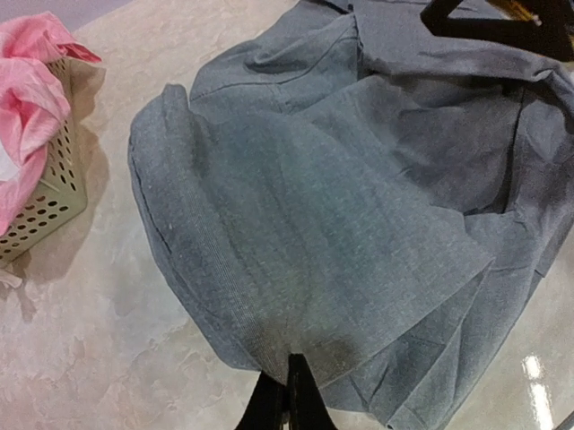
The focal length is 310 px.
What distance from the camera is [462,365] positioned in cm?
15.2

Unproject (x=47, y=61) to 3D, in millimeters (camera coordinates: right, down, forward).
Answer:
(-223, -141, 204)

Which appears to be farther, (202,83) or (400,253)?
(202,83)

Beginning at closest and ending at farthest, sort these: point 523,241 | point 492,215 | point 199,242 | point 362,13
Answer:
point 199,242
point 523,241
point 492,215
point 362,13

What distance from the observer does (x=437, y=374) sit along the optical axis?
15.1cm

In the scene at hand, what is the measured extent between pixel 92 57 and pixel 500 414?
1.752 ft

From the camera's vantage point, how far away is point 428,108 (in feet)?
0.81

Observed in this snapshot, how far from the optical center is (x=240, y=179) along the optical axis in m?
0.16

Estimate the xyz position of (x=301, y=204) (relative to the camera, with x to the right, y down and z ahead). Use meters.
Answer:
(0.009, -0.003, 0.155)

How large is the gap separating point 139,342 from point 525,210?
0.32m

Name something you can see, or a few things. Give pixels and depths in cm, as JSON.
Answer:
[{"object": "pale-green perforated plastic basket", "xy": [53, 187], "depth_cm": 19.3}]

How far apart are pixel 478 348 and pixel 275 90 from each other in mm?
256

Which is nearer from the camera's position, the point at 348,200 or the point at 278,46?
the point at 348,200

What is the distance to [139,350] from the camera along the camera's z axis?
20.3cm

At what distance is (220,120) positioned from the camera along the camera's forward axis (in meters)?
0.26

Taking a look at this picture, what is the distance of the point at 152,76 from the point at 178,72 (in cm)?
3.2

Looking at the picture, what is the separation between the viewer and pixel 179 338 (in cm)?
20.6

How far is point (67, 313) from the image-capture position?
0.703ft
